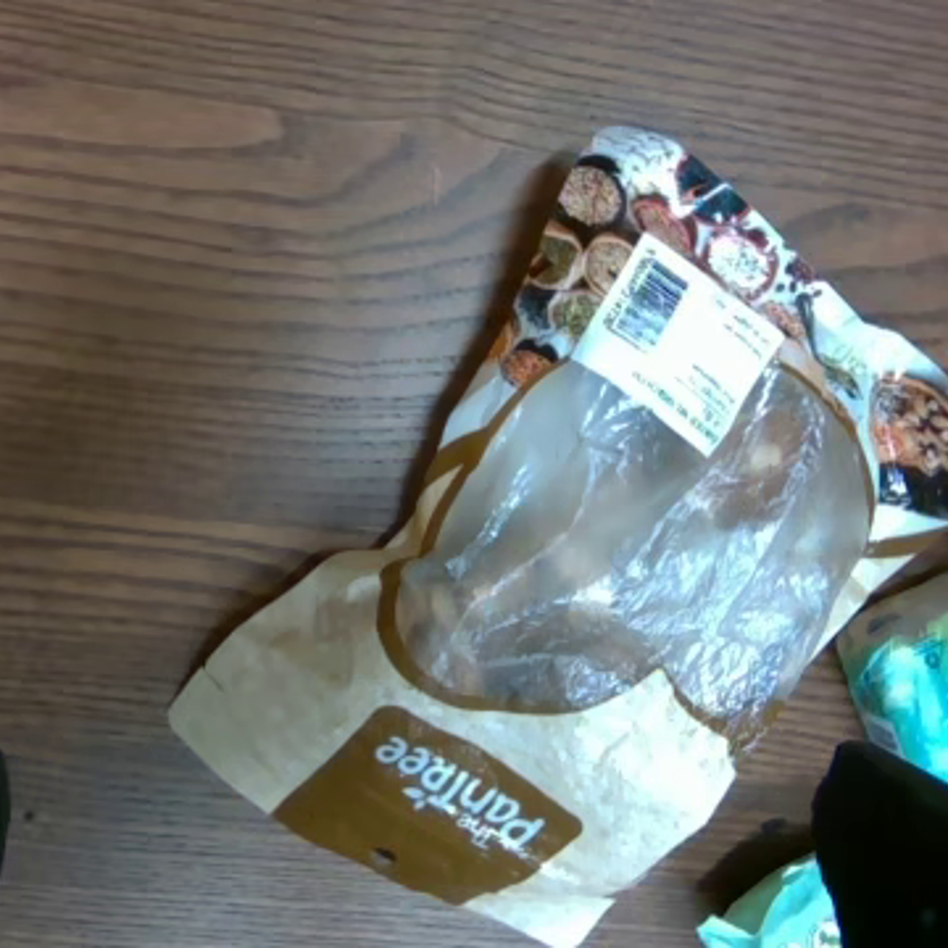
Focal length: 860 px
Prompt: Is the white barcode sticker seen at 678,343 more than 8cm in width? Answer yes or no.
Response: No.

